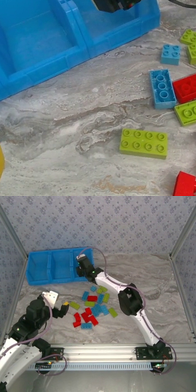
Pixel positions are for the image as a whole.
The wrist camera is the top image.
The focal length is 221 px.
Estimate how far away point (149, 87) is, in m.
0.380
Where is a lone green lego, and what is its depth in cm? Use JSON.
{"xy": [144, 141], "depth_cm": 30.4}
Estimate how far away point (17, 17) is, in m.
0.518
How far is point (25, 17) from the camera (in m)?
0.528
